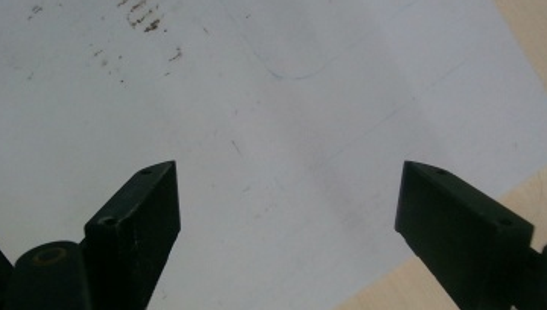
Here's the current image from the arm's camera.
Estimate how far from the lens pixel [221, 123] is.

About 11.7 in.

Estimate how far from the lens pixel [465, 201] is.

About 3.1 in.

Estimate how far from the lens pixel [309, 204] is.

About 12.1 in.

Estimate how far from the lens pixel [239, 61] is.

About 11.6 in.

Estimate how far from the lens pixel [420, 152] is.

About 12.3 in.

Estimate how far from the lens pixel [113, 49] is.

About 11.3 in.

